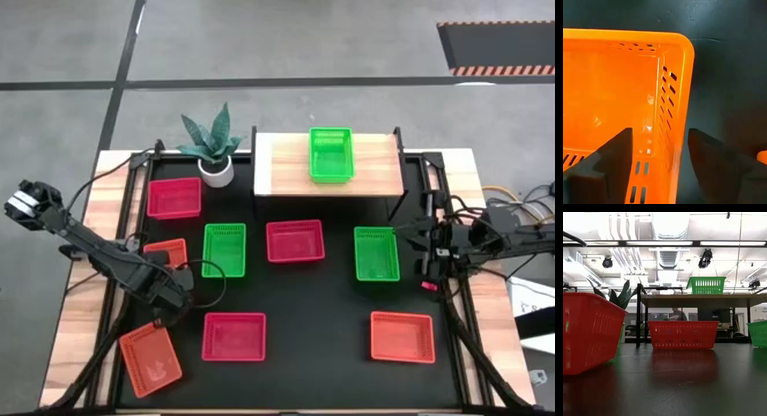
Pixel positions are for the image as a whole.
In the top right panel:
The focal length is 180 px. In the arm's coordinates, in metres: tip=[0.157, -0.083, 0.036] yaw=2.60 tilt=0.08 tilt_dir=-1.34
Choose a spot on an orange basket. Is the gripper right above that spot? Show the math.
Orange basket: pixel (575, 102)
Spot straight below the gripper: (661, 135)
Offset right in the picture ~ -0.072 m
Offset up in the picture ~ 0.007 m
Picture right, in the arm's axes = (cos(yaw), sin(yaw)) = (cos(2.60), sin(2.60)) = (-0.857, 0.516)
Picture up, in the arm's axes = (-sin(yaw), cos(yaw)) = (-0.516, -0.857)
Move = offset right * picture right + offset up * picture up = -0.072 * (-0.857, 0.516) + 0.007 * (-0.516, -0.857) = (0.058, -0.043) m
New position = tip + move = (0.157, -0.083) + (0.058, -0.043) = (0.215, -0.126) m
Length of the move = sqrt(0.058**2 + (-0.043)**2) = 0.072 m
Lined up (within 0.02 m)? 0.072 >= 0.02, so no
